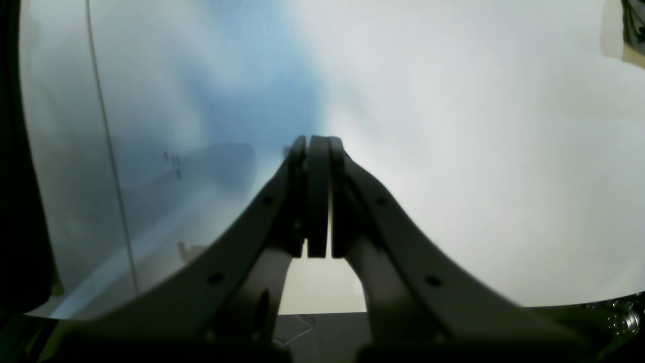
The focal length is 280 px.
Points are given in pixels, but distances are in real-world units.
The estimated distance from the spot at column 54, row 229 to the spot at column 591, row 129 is 364 millimetres.
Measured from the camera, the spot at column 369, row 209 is 78 millimetres away.
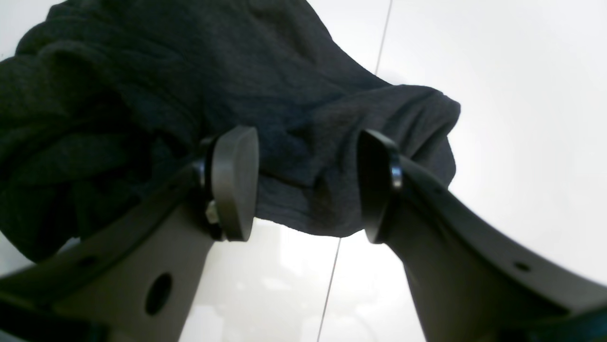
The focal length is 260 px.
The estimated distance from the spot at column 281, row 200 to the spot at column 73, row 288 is 165 millimetres.
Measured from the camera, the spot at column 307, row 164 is 185 millimetres away.
